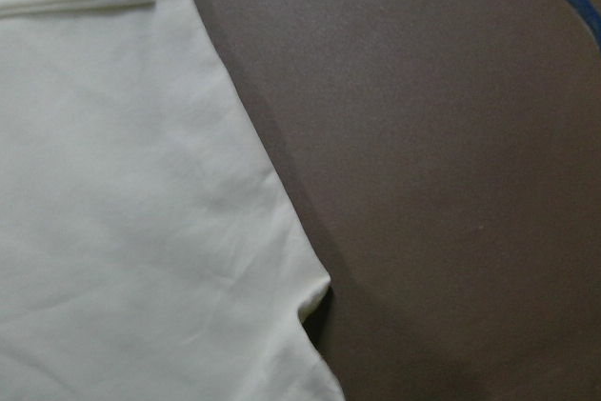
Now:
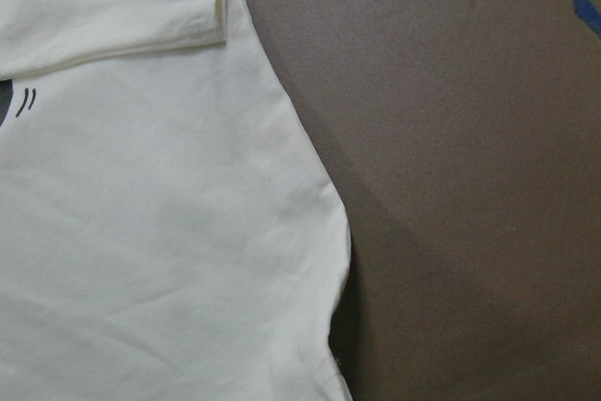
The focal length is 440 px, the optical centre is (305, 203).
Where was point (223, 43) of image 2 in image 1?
[152, 4]
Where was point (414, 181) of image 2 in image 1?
[368, 169]
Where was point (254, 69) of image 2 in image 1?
[187, 34]
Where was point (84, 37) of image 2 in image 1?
out of view
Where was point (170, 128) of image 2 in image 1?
[82, 100]
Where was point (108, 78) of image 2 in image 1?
[12, 40]
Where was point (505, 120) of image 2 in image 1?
[472, 101]
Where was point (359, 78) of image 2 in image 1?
[308, 49]
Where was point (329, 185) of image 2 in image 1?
[272, 173]
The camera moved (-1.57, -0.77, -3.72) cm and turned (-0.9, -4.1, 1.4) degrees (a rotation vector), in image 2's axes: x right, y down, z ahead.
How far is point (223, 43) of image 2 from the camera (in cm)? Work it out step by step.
In image 1: (152, 4)
Lens distortion: small
Corrected for the turn = (152, 4) rotated by (0.9, 4.1, -1.4) degrees = (181, 4)
Disparity in x = 181 - 223 = -42 px
Pixels from centre = 181 - 305 = -124 px
Depth = (focal length × move right - pixels from centre × move ahead) / disparity = (440 × (-1.57) - (-124) × (-3.72)) / (-42) = (-690.8 - 461.28) / (-42) = -1152.08 / (-42) = 27.4 cm
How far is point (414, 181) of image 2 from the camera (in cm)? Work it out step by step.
In image 1: (368, 169)
Lens distortion: small
Corrected for the turn = (368, 169) rotated by (0.9, 4.1, -1.4) degrees = (400, 160)
Disparity in y = 160 - 181 = -21 px
Pixels from centre = 160 - 203 = -43 px
Depth = (focal length × move down - pixels from centre × move ahead) / disparity = (440 × (-0.77) - (-43) × (-3.72)) / (-21) = (-338.8 - 159.96) / (-21) = -498.76 / (-21) = 23.8 cm
